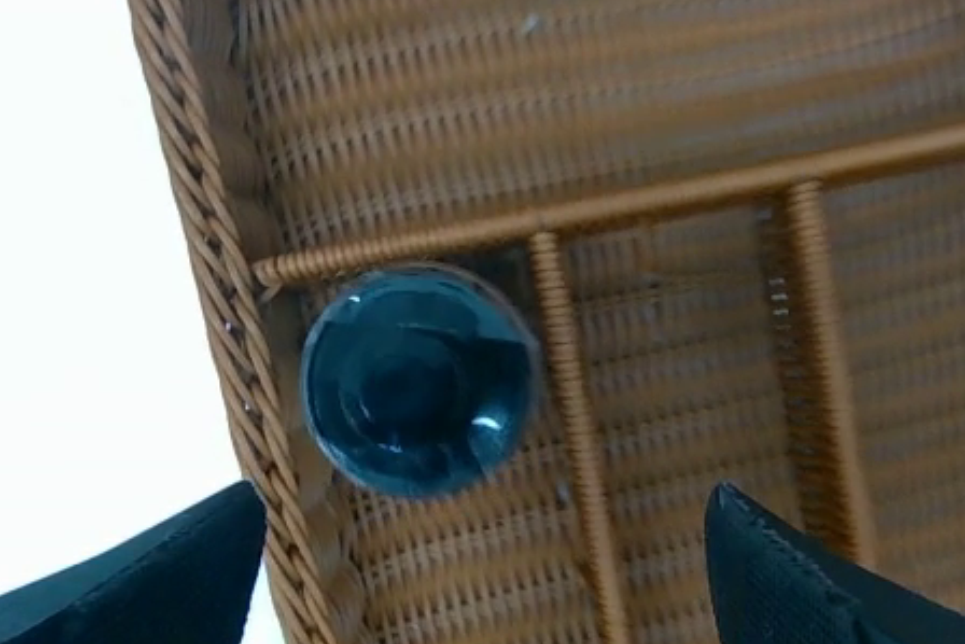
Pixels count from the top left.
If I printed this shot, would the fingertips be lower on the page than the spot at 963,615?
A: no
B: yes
A

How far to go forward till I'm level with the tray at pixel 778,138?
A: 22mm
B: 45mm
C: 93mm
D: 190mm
D

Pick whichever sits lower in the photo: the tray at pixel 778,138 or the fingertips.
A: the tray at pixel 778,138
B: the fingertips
B

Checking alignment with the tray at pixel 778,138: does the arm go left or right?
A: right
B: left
A

